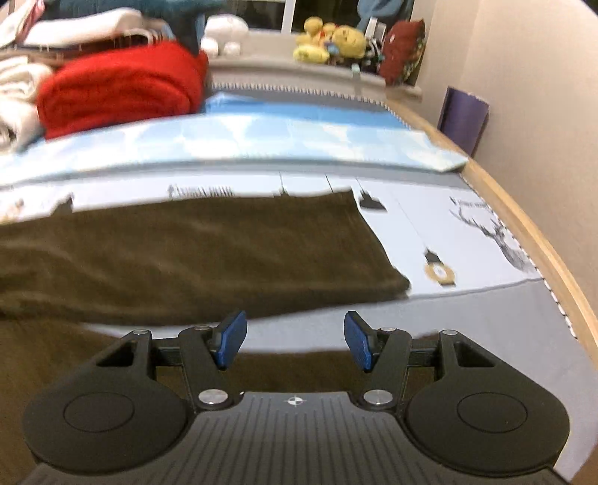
| the point at (394, 150) depth estimate | 73 cm |
| the point at (291, 243) depth estimate | 39 cm |
| the point at (327, 138) depth | 71 cm |
| the point at (516, 216) z-depth | 51 cm |
| camera proximity the point at (156, 77) vs the point at (104, 242) | the point at (104, 242) |
